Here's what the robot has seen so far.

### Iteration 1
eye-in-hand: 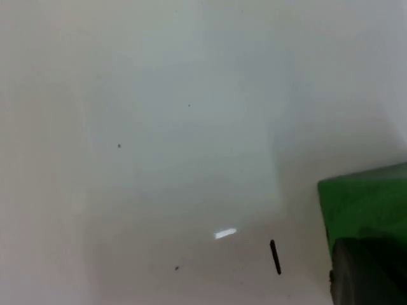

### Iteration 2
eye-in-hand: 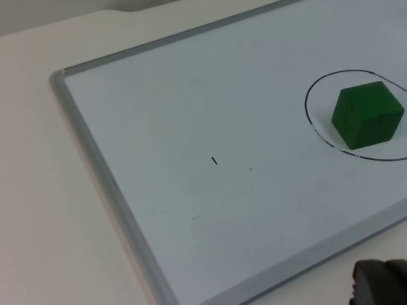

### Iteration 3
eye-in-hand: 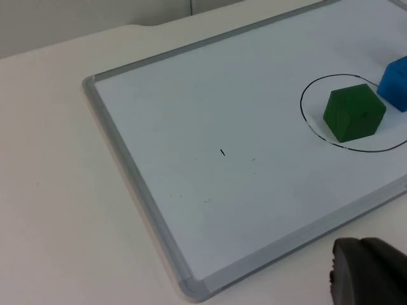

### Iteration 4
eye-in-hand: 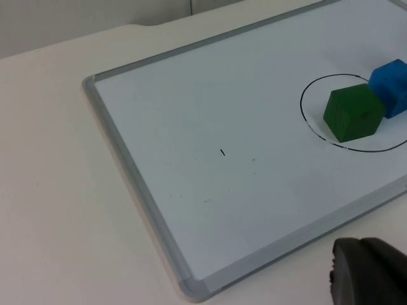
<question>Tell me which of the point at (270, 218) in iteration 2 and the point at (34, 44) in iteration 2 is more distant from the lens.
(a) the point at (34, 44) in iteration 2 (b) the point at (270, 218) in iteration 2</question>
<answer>(a)</answer>
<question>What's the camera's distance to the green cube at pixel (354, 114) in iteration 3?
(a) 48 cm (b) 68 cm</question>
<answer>(a)</answer>
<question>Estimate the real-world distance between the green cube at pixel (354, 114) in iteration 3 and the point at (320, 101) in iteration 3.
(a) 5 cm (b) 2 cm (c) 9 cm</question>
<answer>(c)</answer>
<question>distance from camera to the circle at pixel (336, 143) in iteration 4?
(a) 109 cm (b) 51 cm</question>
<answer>(b)</answer>
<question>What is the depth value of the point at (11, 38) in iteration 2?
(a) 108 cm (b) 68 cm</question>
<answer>(b)</answer>
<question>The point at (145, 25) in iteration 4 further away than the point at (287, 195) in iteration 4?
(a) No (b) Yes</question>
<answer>(b)</answer>
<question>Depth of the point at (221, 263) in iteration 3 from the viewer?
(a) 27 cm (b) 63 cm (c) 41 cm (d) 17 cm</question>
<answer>(c)</answer>
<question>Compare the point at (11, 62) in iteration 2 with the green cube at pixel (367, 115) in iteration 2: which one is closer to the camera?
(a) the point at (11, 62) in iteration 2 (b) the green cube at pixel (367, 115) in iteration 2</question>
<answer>(b)</answer>
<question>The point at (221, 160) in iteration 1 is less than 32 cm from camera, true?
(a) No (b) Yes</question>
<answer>(b)</answer>
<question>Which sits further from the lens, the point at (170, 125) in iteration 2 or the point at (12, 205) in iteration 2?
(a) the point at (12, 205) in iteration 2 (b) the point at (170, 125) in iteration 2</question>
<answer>(b)</answer>
